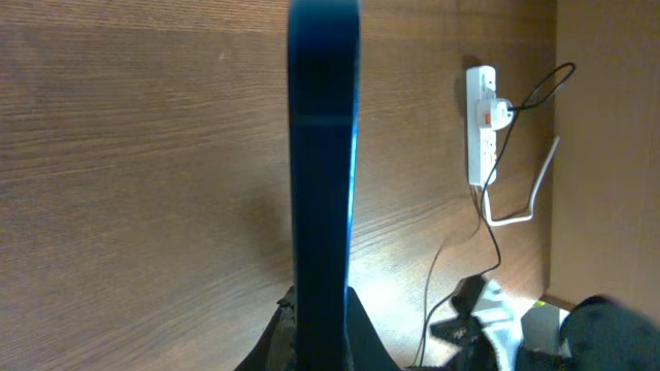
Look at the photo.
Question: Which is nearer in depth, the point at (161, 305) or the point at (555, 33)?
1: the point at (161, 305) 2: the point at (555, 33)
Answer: 1

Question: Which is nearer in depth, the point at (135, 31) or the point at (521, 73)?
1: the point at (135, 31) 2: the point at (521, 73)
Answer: 1

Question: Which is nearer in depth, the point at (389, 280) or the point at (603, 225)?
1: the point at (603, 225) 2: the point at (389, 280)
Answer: 2

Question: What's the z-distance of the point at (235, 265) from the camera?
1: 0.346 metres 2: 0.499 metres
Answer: 1

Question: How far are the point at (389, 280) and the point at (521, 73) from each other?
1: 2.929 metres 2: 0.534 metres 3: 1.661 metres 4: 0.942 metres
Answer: 2

